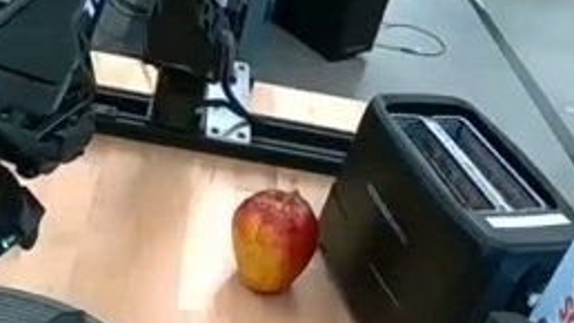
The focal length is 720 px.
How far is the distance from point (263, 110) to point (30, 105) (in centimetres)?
55.8

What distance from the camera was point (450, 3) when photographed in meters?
3.908

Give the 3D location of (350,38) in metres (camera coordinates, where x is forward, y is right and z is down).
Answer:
(3.033, 0.247, -0.488)

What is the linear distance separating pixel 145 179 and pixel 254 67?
2.084 m

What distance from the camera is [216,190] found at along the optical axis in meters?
0.763

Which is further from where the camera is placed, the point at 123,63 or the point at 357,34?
the point at 357,34

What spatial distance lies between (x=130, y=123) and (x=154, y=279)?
0.230 m

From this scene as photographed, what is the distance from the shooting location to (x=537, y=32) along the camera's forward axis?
3.821 meters

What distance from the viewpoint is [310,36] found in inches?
122.13

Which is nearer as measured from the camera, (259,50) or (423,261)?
(423,261)

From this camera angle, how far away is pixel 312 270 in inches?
27.34

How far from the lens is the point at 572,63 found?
3592 millimetres

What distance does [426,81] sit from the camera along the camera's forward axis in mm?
3075

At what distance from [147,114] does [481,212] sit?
16.50 inches

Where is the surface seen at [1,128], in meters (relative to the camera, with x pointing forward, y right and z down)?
(0.347, -0.141, -0.017)

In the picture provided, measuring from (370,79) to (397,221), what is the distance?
2399 mm

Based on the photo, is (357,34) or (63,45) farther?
(357,34)

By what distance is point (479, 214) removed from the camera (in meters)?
0.553

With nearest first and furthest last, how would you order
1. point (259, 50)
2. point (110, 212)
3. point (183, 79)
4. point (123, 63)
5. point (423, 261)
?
1. point (423, 261)
2. point (110, 212)
3. point (183, 79)
4. point (123, 63)
5. point (259, 50)

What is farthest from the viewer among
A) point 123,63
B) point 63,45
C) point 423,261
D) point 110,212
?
point 123,63

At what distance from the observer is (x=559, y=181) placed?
8.662ft

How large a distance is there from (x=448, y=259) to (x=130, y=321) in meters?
0.260

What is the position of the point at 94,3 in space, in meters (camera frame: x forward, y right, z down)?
(0.411, -0.110, -0.089)
